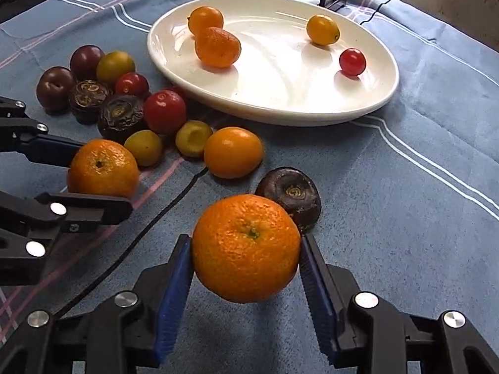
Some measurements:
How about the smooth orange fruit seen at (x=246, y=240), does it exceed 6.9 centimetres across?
No.
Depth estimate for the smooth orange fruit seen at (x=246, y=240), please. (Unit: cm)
The smooth orange fruit seen at (x=246, y=240) sits about 10.7 centimetres away.
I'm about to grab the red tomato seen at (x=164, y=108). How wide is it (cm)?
3.0 centimetres, roughly.
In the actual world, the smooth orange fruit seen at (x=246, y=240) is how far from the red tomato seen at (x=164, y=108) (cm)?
Roughly 12.8 centimetres.
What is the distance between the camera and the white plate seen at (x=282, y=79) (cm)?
Depth: 28.5 centimetres.
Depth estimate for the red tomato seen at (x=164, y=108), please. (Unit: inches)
It's roughly 7.9 inches from the lens.
